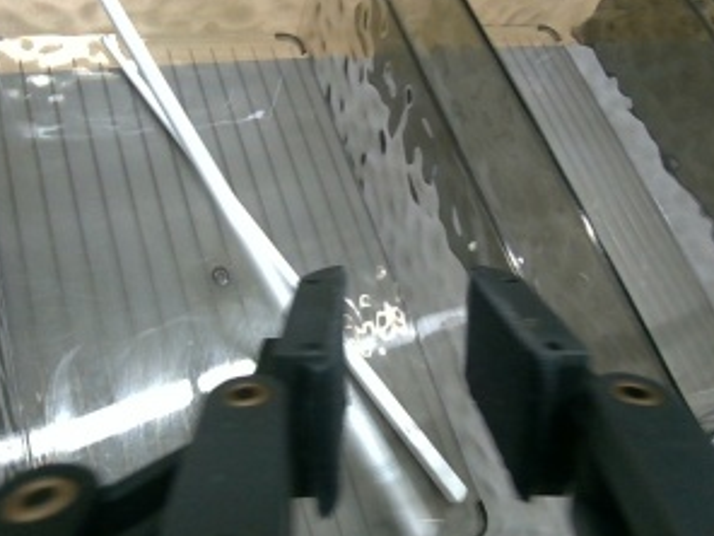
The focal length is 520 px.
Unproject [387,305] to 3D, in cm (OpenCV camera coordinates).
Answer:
(1.3, 1.6, 22.6)

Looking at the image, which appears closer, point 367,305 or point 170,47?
point 367,305

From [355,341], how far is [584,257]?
0.307 feet

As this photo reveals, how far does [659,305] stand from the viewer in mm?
280

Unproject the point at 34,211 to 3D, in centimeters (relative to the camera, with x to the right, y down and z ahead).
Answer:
(-12.1, -2.1, 19.6)

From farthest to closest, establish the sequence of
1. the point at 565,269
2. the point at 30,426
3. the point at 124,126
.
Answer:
the point at 124,126 > the point at 565,269 > the point at 30,426

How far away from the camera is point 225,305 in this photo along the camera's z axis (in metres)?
0.204

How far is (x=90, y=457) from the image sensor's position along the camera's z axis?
169 millimetres

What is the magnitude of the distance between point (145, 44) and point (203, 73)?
0.029 meters

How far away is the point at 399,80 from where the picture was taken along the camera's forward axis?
0.202m

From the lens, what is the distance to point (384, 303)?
0.227 metres

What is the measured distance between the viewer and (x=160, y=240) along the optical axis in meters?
0.207

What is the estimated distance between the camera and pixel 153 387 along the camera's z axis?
0.184 m

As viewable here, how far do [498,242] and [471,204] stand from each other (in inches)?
0.67

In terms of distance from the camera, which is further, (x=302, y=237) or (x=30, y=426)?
(x=302, y=237)

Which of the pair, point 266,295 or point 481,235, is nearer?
point 481,235

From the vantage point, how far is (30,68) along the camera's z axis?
219 mm

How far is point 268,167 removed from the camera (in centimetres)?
23.7

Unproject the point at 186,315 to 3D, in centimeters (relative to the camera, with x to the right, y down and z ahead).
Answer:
(-6.4, 1.8, 19.8)

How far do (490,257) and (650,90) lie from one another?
0.208 meters

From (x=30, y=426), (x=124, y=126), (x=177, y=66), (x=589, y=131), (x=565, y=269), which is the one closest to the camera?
(x=30, y=426)

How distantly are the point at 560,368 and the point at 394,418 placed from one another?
137 millimetres

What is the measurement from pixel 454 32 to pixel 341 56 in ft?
0.172
